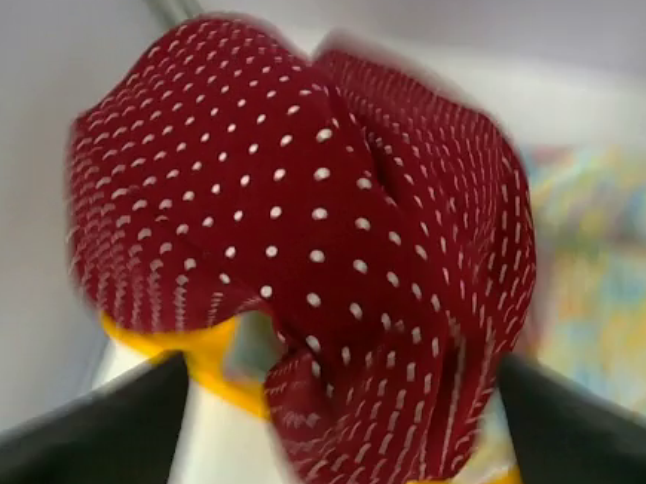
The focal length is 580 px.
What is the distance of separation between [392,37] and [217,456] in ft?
1.331

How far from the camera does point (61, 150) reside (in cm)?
49.2

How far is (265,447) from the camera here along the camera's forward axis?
18.31 inches

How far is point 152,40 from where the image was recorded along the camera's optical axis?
0.579 meters

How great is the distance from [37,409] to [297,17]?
0.431 m

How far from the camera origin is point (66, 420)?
9.8cm

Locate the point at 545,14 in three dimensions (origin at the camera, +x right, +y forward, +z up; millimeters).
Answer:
(177, 464, 181)

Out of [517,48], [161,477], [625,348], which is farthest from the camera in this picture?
[517,48]

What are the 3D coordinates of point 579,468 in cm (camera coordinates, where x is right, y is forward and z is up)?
(4.5, 9.6, -4.0)

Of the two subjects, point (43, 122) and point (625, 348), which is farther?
point (43, 122)

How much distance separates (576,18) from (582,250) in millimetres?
202

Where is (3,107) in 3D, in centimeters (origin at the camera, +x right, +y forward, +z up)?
(-22.8, 43.4, 9.5)

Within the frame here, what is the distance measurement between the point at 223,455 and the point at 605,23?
0.461 metres

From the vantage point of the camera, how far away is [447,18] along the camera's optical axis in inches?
19.90

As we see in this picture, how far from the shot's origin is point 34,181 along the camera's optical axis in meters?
0.472

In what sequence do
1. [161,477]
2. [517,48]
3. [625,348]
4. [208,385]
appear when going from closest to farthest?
[161,477]
[625,348]
[208,385]
[517,48]

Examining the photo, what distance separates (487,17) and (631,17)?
0.110 meters

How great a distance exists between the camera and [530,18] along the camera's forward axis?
0.473 m

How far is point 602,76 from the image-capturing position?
50.7cm

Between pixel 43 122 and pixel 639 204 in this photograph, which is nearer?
pixel 639 204

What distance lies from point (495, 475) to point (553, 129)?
0.980 feet

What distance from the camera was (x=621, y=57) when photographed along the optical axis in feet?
1.576

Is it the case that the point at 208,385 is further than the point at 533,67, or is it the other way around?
the point at 533,67
